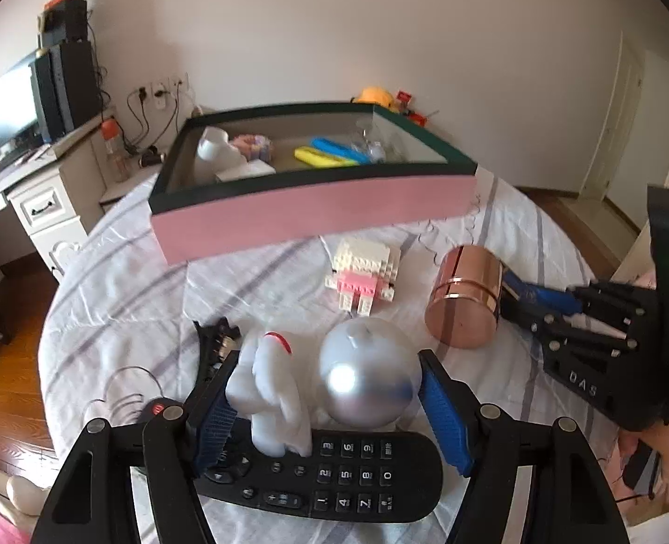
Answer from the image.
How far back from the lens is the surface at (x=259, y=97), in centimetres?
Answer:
Somewhere near 106.4 cm.
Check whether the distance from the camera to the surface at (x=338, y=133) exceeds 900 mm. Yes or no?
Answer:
No
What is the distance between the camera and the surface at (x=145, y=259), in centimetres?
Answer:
Looks like 19.4 cm.
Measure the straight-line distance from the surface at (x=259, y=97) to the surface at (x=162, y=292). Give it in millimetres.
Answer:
About 1199 mm.
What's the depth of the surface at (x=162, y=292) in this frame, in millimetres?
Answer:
The surface at (x=162, y=292) sits about 173 mm away.
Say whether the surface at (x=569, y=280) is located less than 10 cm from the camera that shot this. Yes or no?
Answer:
No
